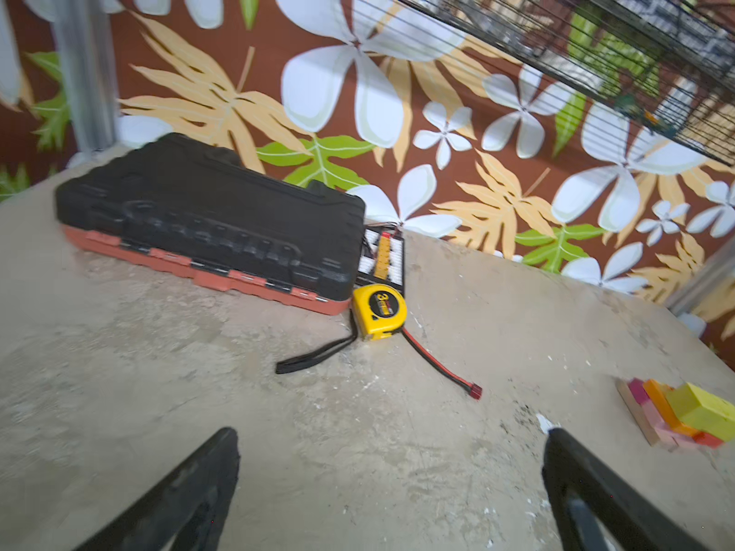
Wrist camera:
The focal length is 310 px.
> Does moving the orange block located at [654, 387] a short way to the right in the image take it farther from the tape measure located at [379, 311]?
yes
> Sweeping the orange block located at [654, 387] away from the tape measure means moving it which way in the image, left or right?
right
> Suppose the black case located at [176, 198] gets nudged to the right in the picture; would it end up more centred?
yes
